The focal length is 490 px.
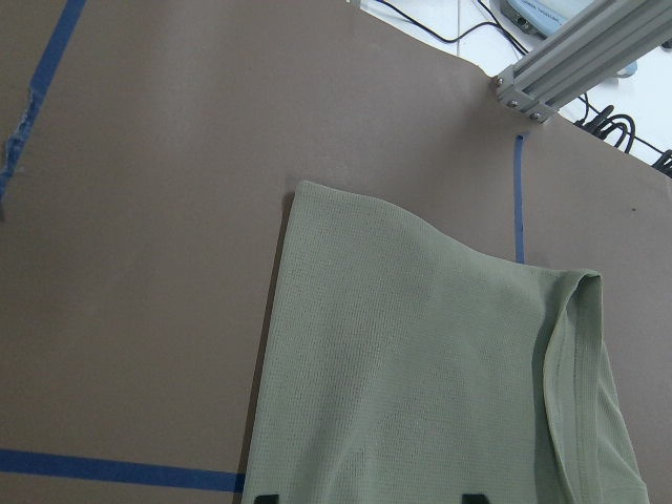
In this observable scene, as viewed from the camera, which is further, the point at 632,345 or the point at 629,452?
the point at 632,345

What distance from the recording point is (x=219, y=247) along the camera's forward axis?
1.042 feet

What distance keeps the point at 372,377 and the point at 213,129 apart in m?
0.205

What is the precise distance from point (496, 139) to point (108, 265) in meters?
0.373

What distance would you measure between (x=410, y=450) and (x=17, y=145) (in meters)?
0.312

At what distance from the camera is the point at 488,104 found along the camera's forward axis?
0.494 metres

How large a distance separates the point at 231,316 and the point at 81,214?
0.348 feet

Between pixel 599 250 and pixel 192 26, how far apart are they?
1.449ft

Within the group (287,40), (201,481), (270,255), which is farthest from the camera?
(287,40)

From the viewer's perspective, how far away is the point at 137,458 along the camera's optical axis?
26.2cm

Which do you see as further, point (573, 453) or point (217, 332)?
point (573, 453)

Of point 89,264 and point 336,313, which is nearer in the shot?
point 89,264

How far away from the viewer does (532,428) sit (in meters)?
0.396

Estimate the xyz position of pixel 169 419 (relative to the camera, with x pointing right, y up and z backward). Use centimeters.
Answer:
(-9.4, -9.3, -27.5)

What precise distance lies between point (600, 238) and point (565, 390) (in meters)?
0.182

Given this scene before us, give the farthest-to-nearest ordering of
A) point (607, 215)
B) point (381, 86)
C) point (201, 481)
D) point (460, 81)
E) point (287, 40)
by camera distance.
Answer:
point (607, 215)
point (460, 81)
point (381, 86)
point (287, 40)
point (201, 481)

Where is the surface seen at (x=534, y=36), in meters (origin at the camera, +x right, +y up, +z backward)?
(0.314, 0.347, -0.772)

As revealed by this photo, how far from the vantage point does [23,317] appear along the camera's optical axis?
256 mm

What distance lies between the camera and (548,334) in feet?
1.435

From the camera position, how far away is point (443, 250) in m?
0.407

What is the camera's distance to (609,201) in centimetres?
54.7

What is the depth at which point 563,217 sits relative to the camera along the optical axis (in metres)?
0.499

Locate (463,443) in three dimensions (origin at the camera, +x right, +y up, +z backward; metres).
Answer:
(0.094, -0.139, -0.360)
